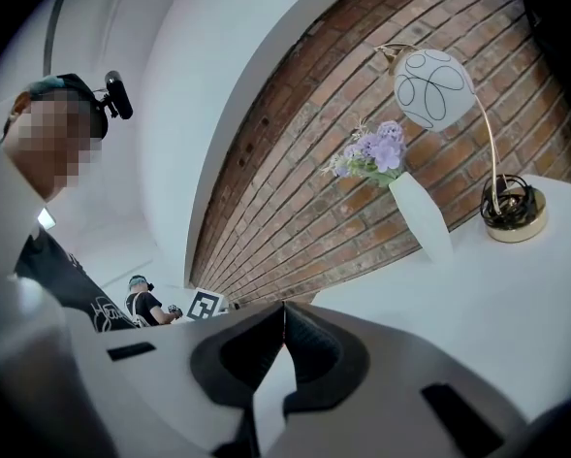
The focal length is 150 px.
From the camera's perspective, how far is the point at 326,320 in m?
0.075

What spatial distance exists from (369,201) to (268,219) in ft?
1.287

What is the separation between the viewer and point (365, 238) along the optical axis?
41.2 centimetres

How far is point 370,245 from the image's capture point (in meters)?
0.409

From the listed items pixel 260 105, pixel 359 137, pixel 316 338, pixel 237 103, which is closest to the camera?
pixel 316 338

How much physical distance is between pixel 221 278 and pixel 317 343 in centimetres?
131.1

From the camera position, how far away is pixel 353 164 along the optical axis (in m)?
0.256

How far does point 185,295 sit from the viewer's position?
2.005 meters

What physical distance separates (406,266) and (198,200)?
87.6cm

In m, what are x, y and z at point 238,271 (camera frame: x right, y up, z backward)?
(-0.310, -0.282, -0.930)

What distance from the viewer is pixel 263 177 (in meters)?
0.546

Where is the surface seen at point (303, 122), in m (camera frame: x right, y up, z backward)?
(0.057, 0.323, -0.388)

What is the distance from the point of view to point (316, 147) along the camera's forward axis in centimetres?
40.0

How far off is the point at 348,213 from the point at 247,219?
0.458m

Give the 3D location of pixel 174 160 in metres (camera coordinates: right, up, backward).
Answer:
(-0.600, 0.371, -0.635)

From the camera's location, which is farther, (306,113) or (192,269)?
(192,269)

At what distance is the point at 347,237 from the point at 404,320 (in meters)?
0.279

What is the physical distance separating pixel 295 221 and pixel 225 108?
0.445 meters

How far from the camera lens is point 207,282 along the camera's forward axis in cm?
148.9

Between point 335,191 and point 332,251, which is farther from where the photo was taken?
point 332,251

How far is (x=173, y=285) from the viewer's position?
198.0 cm

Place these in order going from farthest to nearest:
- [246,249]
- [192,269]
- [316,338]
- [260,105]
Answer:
[192,269] → [246,249] → [260,105] → [316,338]

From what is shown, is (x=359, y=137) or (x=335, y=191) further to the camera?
(x=335, y=191)
